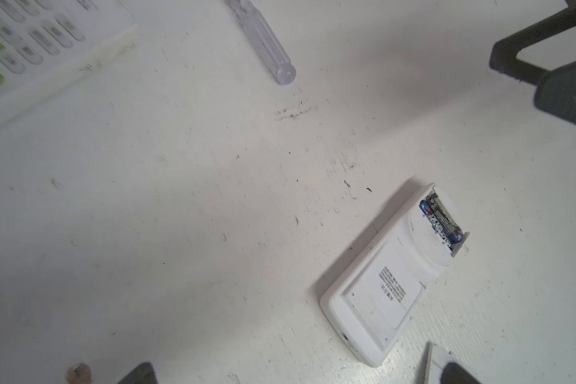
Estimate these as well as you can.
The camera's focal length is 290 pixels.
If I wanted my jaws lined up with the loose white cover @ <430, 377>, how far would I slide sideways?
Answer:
Roughly 0.103 metres to the right for the loose white cover @ <430, 377>.
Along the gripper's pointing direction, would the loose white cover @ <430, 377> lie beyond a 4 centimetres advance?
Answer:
yes
